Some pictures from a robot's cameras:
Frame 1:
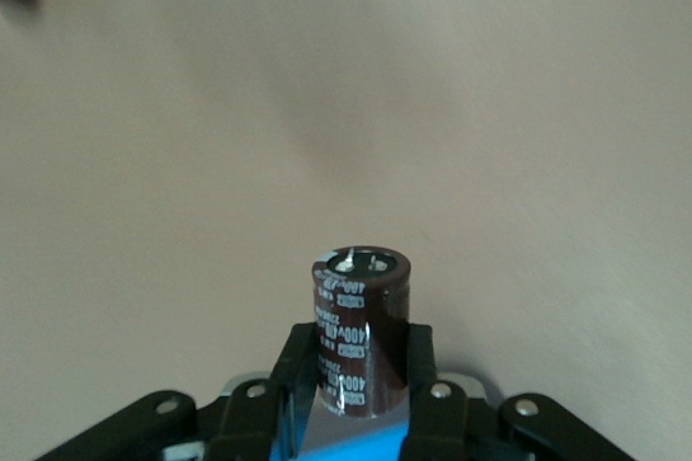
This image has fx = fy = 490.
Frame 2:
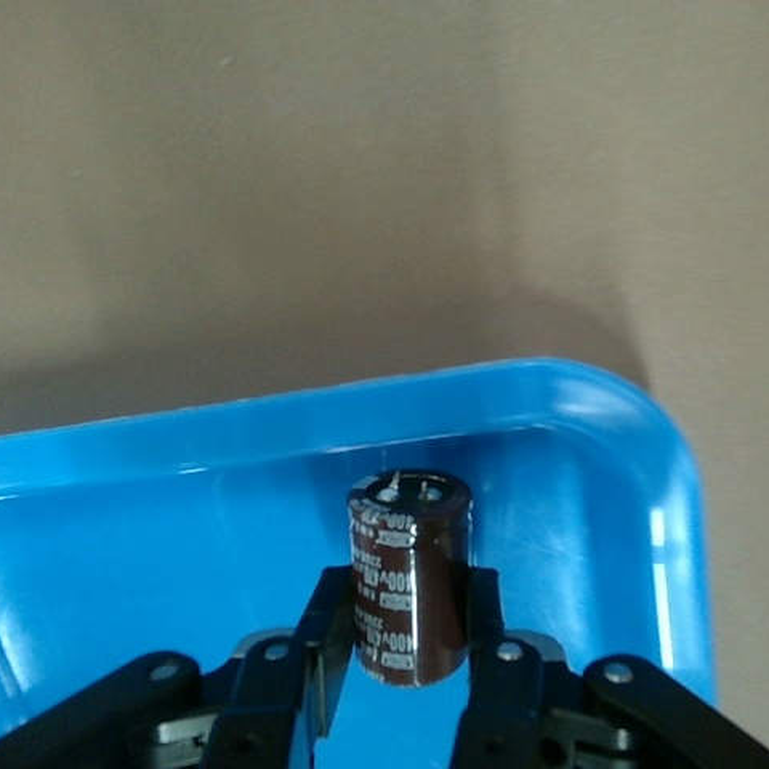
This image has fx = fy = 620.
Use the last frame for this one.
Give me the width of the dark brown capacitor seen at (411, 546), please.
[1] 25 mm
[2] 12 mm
[1]
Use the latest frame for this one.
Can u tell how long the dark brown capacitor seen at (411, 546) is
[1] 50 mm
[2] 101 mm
[1]
